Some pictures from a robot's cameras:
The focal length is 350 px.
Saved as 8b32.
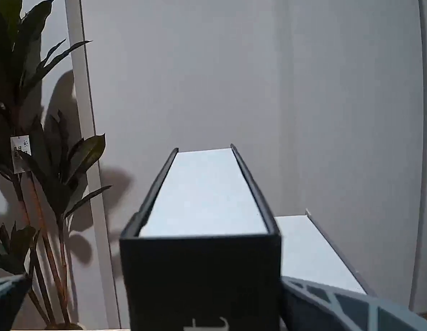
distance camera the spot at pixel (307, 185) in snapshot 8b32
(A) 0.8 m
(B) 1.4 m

(B)

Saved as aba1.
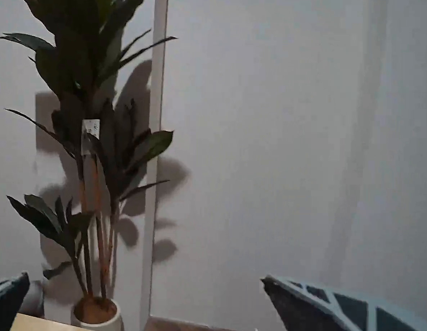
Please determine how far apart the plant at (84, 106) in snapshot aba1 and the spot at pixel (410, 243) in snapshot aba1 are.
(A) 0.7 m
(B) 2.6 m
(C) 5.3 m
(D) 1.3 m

(D)

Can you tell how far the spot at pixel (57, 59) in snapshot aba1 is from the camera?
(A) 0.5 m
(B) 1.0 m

(B)

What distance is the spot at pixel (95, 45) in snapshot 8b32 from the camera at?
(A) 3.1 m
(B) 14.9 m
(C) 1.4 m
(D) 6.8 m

(C)

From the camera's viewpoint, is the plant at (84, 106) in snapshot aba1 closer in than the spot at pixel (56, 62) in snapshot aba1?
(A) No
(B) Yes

(A)

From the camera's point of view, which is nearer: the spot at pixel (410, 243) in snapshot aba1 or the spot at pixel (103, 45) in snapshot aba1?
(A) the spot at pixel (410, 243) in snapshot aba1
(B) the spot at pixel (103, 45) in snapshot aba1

(B)

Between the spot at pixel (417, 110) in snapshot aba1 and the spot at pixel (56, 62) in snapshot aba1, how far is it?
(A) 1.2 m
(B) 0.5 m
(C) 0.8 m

(A)

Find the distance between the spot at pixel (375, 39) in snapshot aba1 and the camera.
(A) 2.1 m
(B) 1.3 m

(B)

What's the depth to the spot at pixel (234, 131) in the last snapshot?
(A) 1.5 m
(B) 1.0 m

(A)

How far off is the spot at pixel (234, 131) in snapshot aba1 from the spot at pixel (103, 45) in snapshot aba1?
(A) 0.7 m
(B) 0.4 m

(A)

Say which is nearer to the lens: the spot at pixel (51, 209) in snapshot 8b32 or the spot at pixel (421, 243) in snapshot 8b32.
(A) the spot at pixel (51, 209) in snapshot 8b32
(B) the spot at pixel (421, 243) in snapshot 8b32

(A)

